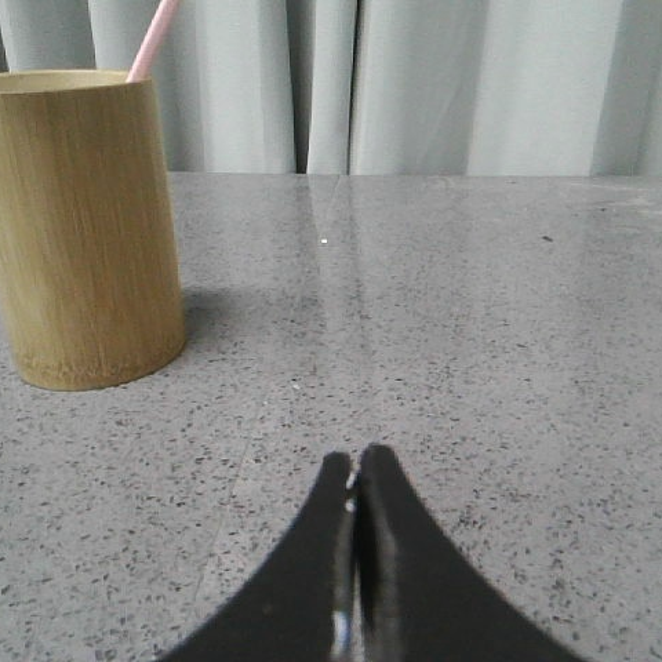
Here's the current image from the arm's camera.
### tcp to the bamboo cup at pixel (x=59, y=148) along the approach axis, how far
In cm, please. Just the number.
16.4

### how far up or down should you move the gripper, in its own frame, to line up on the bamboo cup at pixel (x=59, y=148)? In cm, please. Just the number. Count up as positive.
3.9

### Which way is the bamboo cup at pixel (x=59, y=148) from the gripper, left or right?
left

